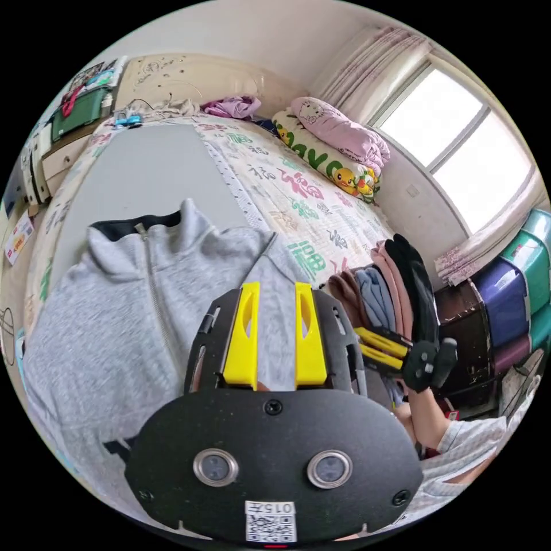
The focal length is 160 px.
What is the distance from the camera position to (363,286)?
0.372 meters

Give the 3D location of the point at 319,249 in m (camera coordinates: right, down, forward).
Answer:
(0.138, -0.099, 0.501)

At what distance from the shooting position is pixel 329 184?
93.3 cm

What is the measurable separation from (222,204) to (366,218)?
0.951 m

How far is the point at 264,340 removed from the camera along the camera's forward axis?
0.873ft

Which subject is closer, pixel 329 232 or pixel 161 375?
pixel 161 375

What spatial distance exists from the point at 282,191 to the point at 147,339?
0.637 m

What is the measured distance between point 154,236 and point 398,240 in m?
0.568

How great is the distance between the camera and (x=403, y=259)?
0.330 m

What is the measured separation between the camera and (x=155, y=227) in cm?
26.2

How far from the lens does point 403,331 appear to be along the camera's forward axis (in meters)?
0.329

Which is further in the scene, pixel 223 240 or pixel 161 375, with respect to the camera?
pixel 223 240

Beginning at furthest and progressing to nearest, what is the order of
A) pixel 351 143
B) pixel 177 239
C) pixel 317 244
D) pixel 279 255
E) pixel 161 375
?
pixel 351 143
pixel 317 244
pixel 279 255
pixel 177 239
pixel 161 375

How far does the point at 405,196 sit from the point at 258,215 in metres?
1.630

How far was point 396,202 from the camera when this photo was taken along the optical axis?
124.9 centimetres

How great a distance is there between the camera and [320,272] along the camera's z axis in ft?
1.468

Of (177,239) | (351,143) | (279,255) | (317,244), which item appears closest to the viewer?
(177,239)

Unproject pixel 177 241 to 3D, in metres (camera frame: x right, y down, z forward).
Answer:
(-0.192, -0.074, 0.270)

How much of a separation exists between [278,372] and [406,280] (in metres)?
0.369

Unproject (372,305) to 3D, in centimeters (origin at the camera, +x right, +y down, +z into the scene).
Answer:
(24.2, 6.5, 36.3)

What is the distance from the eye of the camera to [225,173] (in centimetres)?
49.0

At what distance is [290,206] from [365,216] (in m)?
0.717
